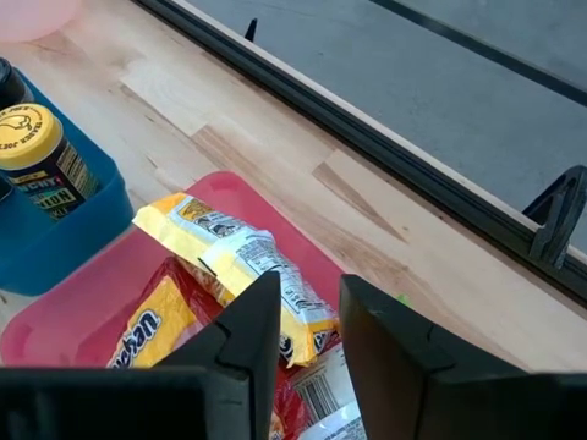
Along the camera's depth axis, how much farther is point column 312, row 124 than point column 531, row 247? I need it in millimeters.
84
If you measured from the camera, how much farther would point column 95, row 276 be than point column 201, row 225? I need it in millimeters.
55
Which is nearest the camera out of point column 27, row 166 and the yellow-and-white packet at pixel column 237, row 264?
yellow-and-white packet at pixel column 237, row 264
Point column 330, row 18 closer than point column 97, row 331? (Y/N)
N.
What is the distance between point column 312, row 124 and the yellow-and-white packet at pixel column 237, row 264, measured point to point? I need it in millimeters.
240
